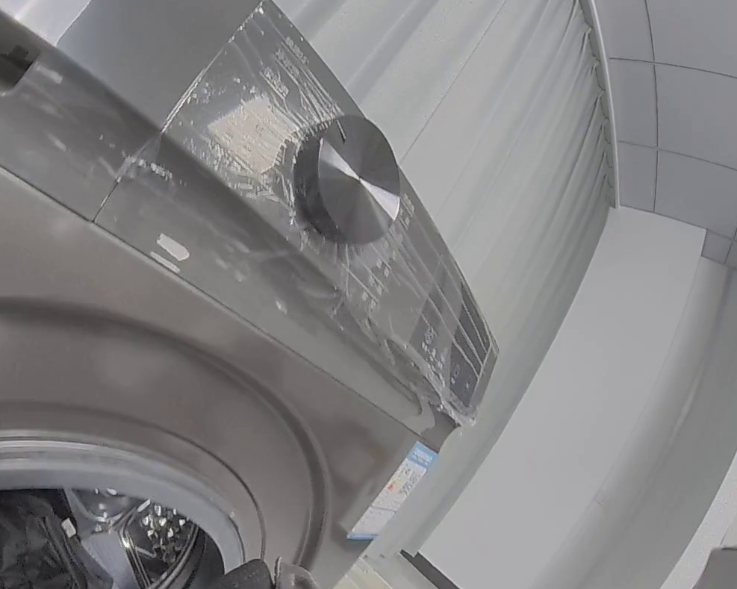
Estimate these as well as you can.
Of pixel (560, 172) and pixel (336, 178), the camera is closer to pixel (336, 178).
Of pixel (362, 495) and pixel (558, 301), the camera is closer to pixel (362, 495).
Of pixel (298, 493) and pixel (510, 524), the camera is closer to pixel (298, 493).
